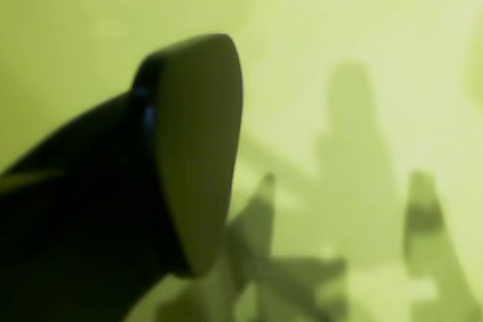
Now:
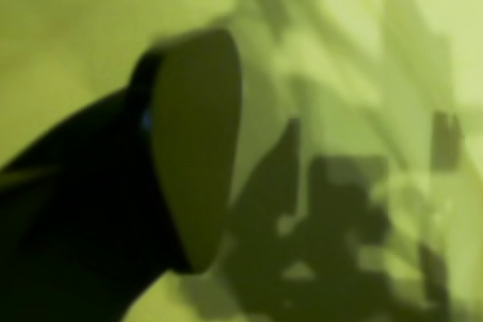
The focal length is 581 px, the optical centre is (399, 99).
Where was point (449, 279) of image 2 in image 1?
out of view
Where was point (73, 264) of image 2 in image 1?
on the gripper
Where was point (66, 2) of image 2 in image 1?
out of view
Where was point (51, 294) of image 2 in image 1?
on the gripper
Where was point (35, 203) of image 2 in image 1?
on the gripper
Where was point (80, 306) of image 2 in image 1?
on the gripper
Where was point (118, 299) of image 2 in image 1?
on the gripper
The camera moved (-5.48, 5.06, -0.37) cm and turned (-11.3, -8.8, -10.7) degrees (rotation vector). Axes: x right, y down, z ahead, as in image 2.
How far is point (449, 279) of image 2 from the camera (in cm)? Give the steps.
Match in image 1: out of view, so can't triangulate
Estimated depth ~ 29.9 cm
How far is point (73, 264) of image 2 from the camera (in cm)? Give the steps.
Match in image 1: it moves with the camera, so can't triangulate
Estimated depth ~ 7.1 cm
